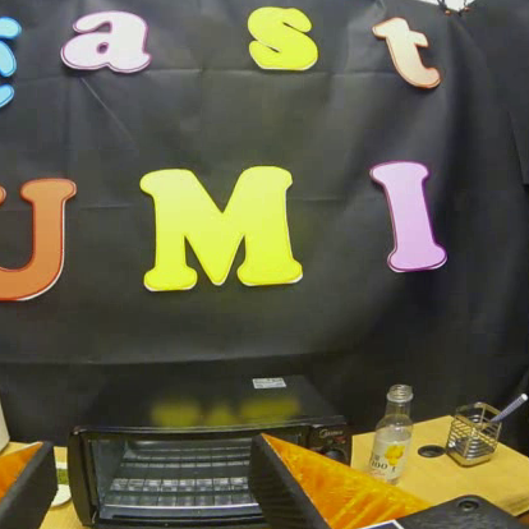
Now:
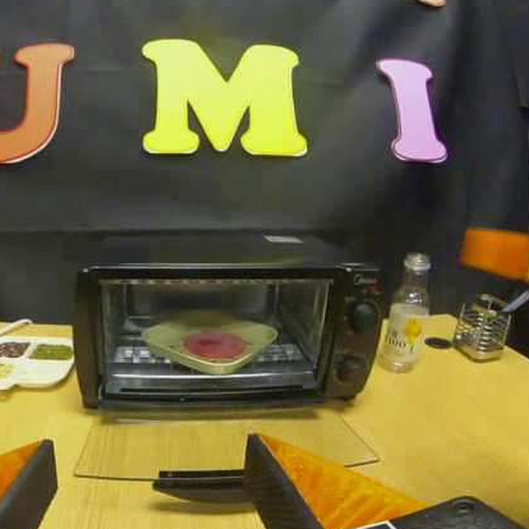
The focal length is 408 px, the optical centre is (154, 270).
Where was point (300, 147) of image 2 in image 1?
[296, 273]
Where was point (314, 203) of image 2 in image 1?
[311, 327]
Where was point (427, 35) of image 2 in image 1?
[423, 123]
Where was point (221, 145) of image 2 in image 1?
[218, 278]
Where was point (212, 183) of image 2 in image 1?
[211, 315]
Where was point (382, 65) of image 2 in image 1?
[376, 172]
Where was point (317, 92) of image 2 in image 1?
[311, 212]
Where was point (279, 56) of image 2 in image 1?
[272, 178]
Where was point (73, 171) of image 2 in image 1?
[80, 308]
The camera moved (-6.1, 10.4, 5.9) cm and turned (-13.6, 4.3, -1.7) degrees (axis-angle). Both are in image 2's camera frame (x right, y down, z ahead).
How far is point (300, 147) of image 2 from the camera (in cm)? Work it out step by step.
In image 1: (296, 273)
Lens distortion: too large to triangulate
Depth by eye ≈ 79.4 cm
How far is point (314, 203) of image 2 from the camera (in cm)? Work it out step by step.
In image 1: (311, 327)
Lens distortion: too large to triangulate
Depth by eye ≈ 79.9 cm
